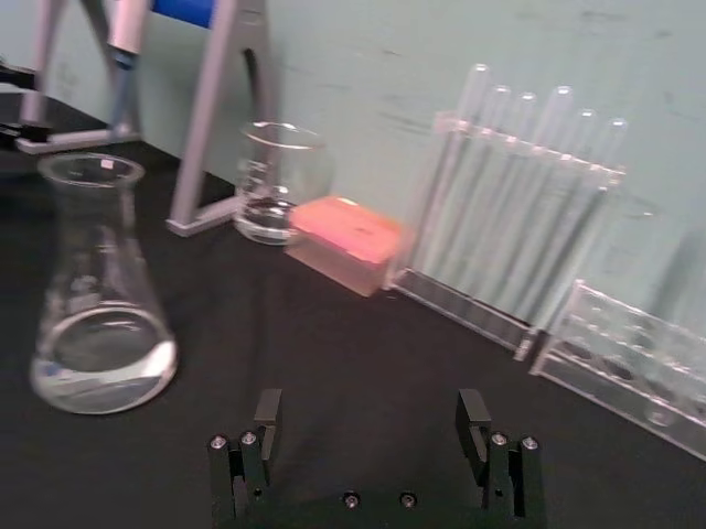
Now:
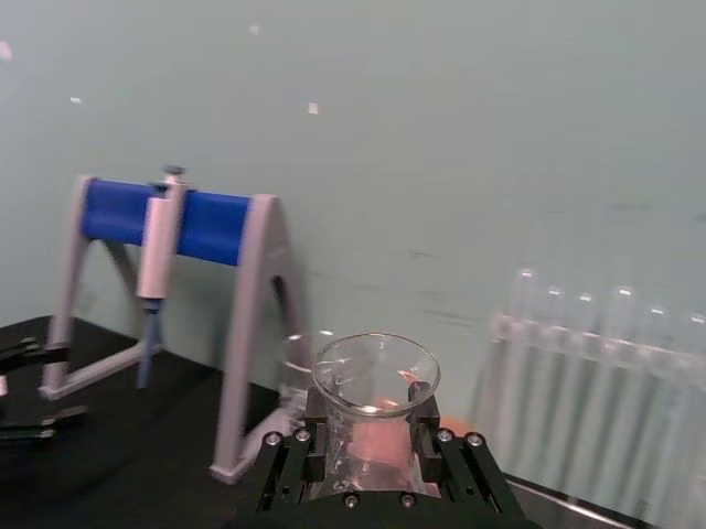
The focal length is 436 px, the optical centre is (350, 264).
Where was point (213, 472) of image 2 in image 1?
[167, 224]
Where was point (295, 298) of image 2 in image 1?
[264, 81]
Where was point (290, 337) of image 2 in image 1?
[256, 123]
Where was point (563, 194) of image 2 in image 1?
out of view
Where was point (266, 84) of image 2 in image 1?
out of view
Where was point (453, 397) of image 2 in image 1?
[395, 200]
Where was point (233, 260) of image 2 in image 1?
[205, 22]
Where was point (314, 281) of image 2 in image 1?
[288, 75]
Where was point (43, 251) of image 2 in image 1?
[22, 24]
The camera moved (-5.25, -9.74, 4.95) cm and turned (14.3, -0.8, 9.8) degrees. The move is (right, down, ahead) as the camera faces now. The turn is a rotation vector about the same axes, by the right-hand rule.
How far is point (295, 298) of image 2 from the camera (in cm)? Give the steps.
In image 1: (264, 81)
Lens distortion: small
With the camera's turn undone = (264, 81) rotated by (-14.3, 0.8, -9.8) degrees = (257, 214)
Shift in y = 214 − 298 = -84 px
Pixels from centre = 214 − 264 = -50 px
Depth = (focal length × move down − pixels from centre × move ahead) ÷ shift = (436 × (-9.74) − (-50) × 4.95) ÷ (-84) = (-4246.64 − (-247.5)) ÷ (-84) = -3999.14 ÷ (-84) = 47.6 cm
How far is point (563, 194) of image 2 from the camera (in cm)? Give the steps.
In image 1: out of view, so can't triangulate
Estimated depth ≈ 36.5 cm
